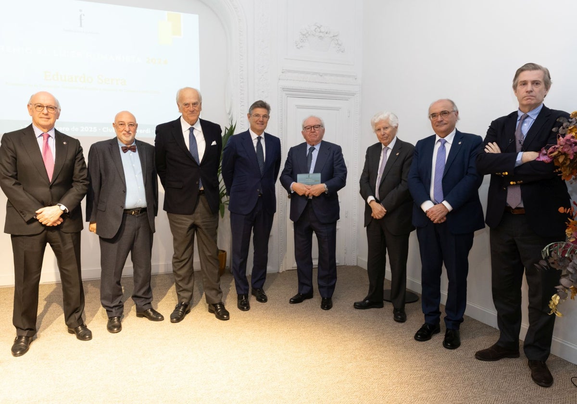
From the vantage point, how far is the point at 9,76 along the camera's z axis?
408 cm

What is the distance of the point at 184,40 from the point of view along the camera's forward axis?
4695 millimetres

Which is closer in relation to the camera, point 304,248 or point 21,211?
point 21,211

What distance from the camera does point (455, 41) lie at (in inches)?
144

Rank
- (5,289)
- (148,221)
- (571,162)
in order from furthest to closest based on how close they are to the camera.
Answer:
(5,289)
(148,221)
(571,162)

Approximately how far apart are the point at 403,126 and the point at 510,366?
2.65 meters

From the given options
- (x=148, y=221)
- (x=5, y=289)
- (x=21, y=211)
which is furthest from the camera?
(x=5, y=289)

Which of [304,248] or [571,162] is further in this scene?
[304,248]

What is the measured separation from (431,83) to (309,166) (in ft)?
5.07

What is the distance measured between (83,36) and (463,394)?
4.78 meters

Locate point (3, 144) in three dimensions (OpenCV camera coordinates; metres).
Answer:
(-1.92, -0.39, 2.68)

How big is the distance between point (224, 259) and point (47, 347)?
2.19 metres

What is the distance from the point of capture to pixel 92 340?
2.96 m

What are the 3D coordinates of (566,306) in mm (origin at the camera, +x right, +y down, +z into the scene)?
(1906, 713, 2727)

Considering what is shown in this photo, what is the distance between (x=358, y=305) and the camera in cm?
365

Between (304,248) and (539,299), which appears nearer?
(539,299)

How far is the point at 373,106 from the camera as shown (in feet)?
16.2

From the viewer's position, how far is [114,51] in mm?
4422

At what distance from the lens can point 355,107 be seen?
5168 mm

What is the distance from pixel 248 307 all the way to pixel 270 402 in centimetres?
144

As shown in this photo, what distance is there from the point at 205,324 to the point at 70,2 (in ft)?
12.1

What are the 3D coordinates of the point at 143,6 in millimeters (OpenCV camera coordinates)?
(-1667, -2242, 4574)

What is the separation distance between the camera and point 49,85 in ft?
13.8
